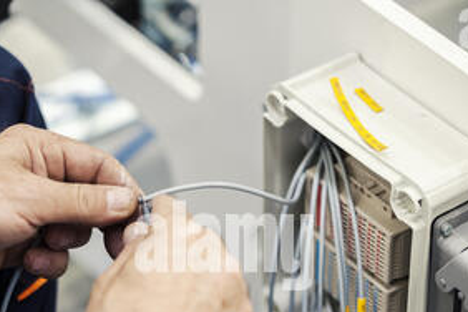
what is distance of the white junction box to the camera 0.972 metres
Say the depth of the yellow cable marker at pixel column 354, row 117. 1.004 metres
